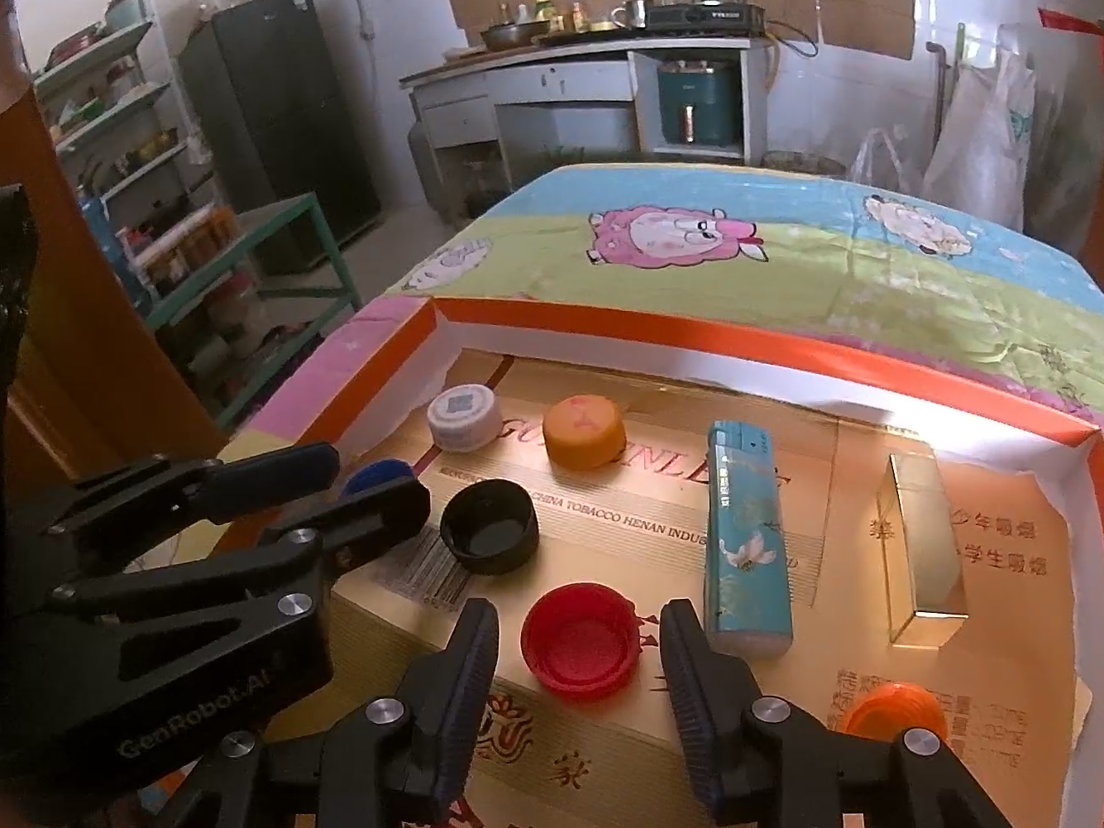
If the robot picked up the black cap seen at (489, 528), which horizontal direction would it need to carry it to reach the teal box seen at (746, 535)?
right
is the black cap seen at (489, 528) less than 0.02 m across
Write 1 for yes and 0 for no.
0
one word, left or right: which side of the gold box seen at (924, 548) is the teal box seen at (746, 535) on in the picture?
left
The spot occupied by the small orange cap seen at (895, 710) is where the gold box seen at (924, 548) needs to end up; what move in the camera's left/right, up/down and forward/back directions gets it there? [m]
0.017 to the left, 0.039 down, 0.018 back
From where the camera sits, is the orange-rimmed tray seen at (767, 345) closer or farther than the small orange cap seen at (895, 710)?
farther
